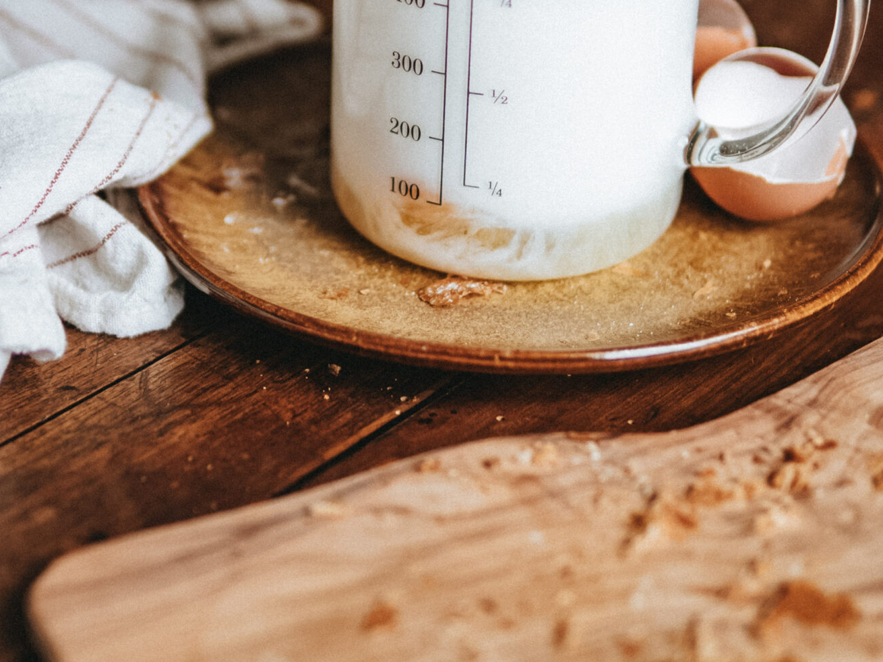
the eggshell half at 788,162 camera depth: 21.3 inches
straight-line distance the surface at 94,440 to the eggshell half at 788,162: 7.2 inches
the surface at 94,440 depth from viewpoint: 19.5 inches
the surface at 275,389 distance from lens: 20.2 inches
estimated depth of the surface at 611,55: 19.8 inches
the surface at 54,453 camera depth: 19.3 inches
